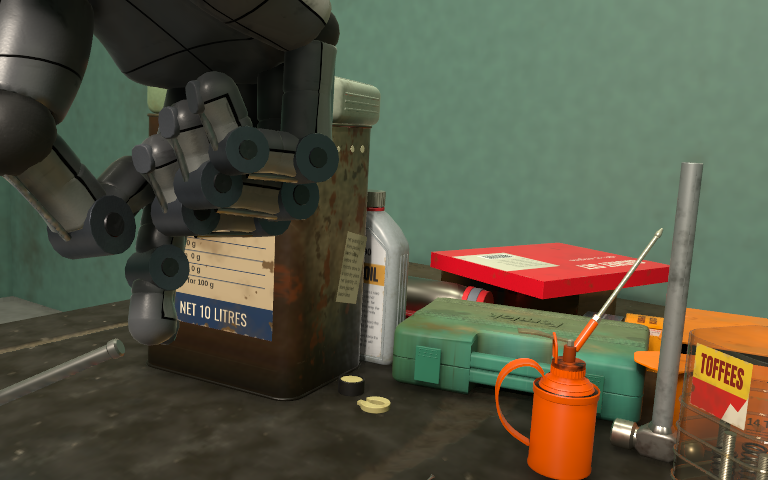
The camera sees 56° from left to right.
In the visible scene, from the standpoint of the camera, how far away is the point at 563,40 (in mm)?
1497

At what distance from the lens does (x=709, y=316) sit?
3.253 feet

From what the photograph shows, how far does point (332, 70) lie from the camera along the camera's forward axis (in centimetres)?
20.5

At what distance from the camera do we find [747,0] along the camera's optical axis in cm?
130.2

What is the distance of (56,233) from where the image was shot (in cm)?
20.0

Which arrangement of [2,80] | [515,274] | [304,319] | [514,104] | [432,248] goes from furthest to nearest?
[432,248]
[514,104]
[515,274]
[304,319]
[2,80]

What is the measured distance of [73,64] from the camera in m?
0.19

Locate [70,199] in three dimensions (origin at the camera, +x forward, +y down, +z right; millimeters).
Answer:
(192, -11, -83)

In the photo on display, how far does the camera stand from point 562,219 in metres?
1.53

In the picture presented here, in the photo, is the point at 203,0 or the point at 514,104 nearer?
the point at 203,0

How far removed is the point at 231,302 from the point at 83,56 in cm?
67.6

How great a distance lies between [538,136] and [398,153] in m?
0.36

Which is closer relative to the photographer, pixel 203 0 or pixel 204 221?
pixel 203 0

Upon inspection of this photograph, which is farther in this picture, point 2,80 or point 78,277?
point 78,277

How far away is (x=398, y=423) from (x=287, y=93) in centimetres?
63.9

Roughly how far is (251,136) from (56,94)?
5.0 cm

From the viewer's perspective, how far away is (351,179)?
0.89 m

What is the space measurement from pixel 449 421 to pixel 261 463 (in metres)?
0.23

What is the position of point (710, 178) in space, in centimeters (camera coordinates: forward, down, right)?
(136.5, -11.6, 61.3)

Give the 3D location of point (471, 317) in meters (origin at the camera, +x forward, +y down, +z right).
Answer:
(0.961, 0.103, 0.116)

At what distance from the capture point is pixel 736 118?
133.0cm

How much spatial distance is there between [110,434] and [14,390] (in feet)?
1.77

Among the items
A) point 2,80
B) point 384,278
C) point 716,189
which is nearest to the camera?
point 2,80
